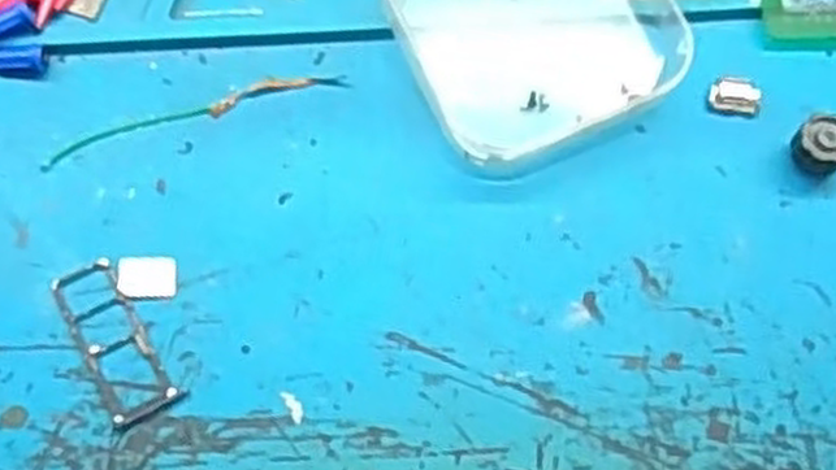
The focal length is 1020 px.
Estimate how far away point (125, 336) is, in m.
0.228
